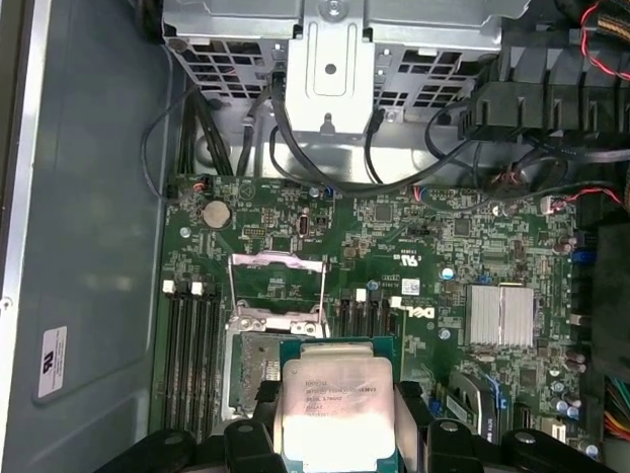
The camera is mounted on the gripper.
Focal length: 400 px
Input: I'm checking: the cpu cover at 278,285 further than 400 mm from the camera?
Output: no
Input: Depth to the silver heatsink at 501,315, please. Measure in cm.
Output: 28.2
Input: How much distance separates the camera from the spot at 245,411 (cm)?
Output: 28.4
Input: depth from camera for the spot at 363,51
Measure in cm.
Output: 22.3
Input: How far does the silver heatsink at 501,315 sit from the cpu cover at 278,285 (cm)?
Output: 16.1
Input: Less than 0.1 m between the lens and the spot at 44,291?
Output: no
